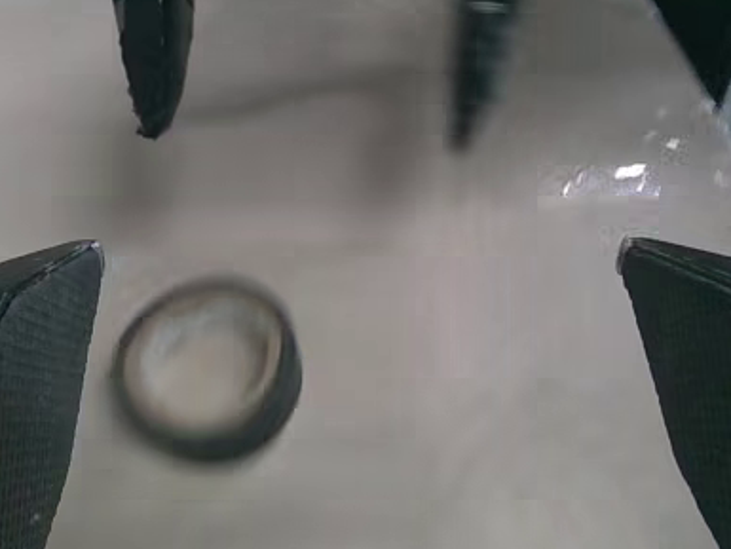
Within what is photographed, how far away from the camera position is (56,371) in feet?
0.271

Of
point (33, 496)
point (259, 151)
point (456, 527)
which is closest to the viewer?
point (33, 496)

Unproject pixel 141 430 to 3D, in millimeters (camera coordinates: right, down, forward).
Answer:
(-59, 41, 195)

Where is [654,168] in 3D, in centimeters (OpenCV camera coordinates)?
(9.4, -3.5, 25.3)

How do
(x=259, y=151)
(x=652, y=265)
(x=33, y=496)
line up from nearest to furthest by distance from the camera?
(x=33, y=496) < (x=652, y=265) < (x=259, y=151)

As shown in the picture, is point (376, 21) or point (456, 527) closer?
point (456, 527)

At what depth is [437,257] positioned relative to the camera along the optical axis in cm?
22.9

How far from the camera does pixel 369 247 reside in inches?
9.11

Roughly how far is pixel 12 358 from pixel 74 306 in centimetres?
1.9

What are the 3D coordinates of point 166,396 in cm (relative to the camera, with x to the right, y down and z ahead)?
(-5.4, 3.3, 20.1)

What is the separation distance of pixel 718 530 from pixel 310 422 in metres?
0.124

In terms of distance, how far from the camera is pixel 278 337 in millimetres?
211

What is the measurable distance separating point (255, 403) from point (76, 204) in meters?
0.101

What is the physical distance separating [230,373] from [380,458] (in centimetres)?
4.7

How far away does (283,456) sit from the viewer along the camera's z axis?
7.51 inches

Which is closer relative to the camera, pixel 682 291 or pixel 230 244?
pixel 682 291

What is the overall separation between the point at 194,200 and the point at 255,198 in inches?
0.80

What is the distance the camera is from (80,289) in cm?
9.1

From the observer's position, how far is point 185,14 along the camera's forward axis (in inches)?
8.56

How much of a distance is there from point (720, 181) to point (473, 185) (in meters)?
0.079

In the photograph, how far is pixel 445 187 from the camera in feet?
0.808

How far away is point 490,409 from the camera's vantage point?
0.198 meters

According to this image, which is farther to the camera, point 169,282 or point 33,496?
point 169,282
